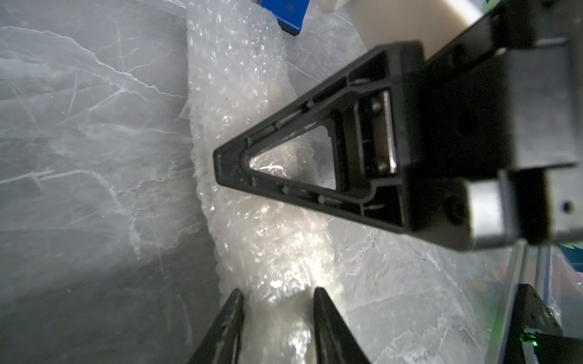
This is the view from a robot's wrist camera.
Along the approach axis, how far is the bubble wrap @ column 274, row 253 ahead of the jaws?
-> 7mm
